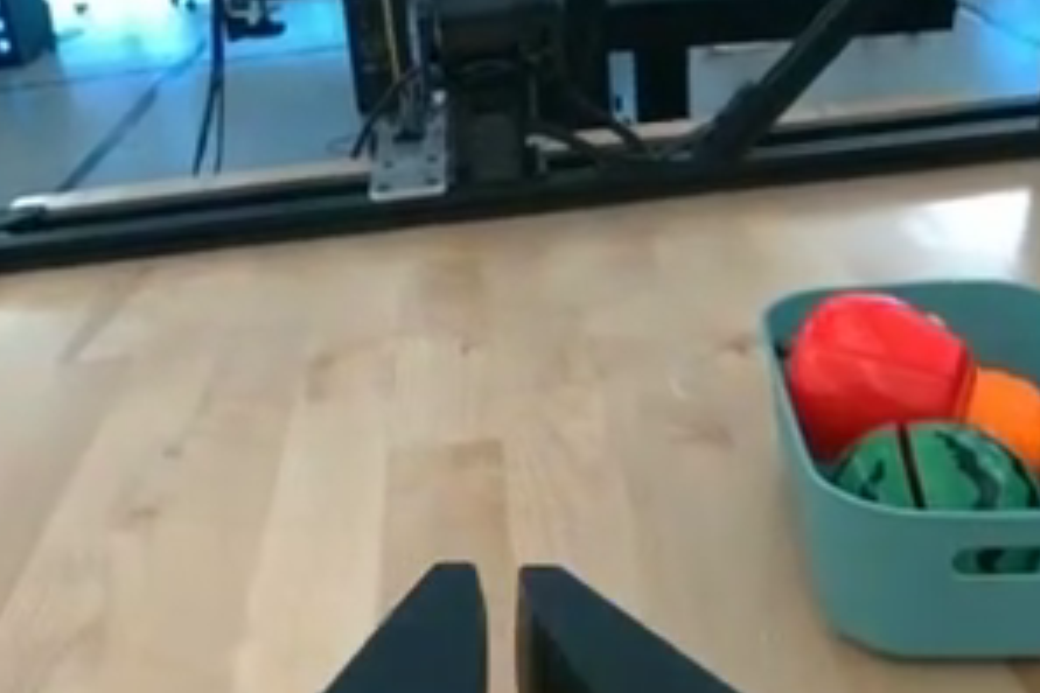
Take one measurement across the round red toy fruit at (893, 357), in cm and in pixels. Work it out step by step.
Physical span ≈ 5.4 cm
Opposite edges: (792, 391), (958, 336)
Span in pixels = √((958 - 792)² + (391 - 336)²) = 175 px
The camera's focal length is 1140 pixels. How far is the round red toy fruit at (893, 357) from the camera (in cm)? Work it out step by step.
Distance = focal length × physical span / span in pixels = 1140 × 5.4 / 175 = 35.2 cm
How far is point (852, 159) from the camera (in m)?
0.696
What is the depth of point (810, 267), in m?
0.587
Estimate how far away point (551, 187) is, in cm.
71.0
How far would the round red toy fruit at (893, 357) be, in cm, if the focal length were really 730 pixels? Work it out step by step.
Distance = focal length × physical span / span in pixels = 730 × 5.4 / 175 = 22.5 cm
